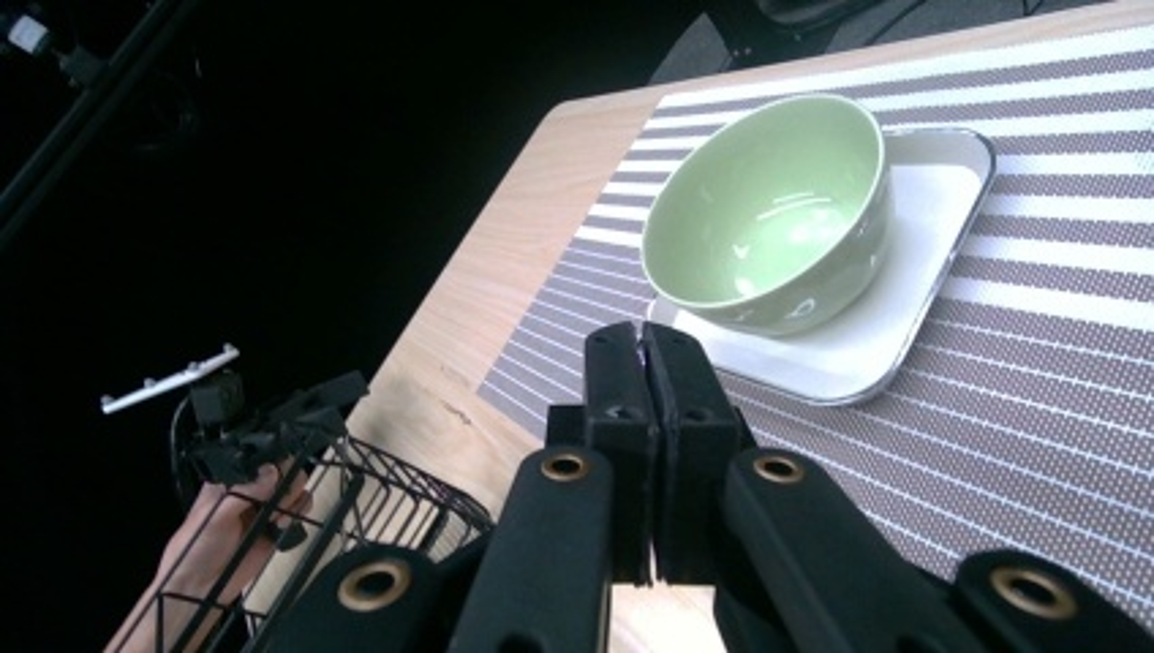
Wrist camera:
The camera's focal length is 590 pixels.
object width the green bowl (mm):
117
